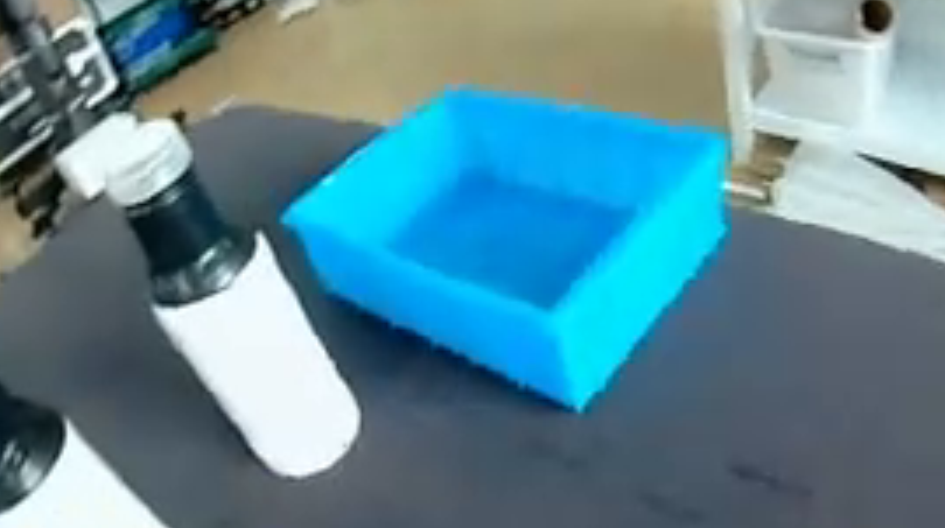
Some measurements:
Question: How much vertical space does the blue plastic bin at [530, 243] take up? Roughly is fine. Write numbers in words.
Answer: Seventy-four millimetres

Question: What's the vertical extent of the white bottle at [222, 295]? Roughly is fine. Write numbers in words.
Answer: One hundred ninety-one millimetres

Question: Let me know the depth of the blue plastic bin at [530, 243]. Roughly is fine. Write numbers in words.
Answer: Four hundred eighty-four millimetres

